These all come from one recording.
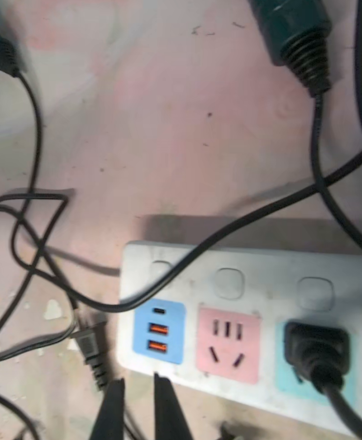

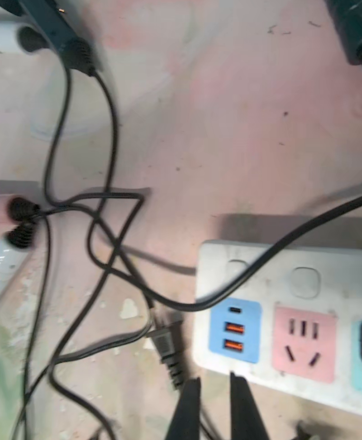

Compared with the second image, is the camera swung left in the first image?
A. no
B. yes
A. no
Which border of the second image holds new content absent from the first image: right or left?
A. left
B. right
A. left
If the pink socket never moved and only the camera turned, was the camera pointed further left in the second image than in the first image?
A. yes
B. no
A. yes
